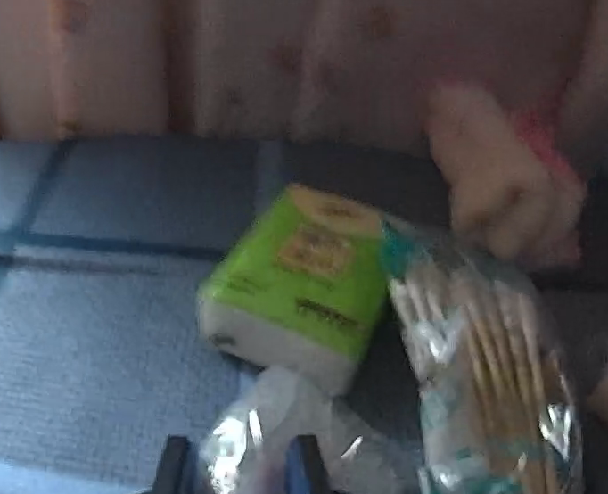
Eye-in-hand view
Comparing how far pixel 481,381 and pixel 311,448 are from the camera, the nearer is pixel 311,448.
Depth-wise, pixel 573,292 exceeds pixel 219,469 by 0.107m.
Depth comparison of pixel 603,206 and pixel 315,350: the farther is pixel 603,206.
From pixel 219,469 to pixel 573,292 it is 0.178m.
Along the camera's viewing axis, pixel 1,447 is 0.139m out.
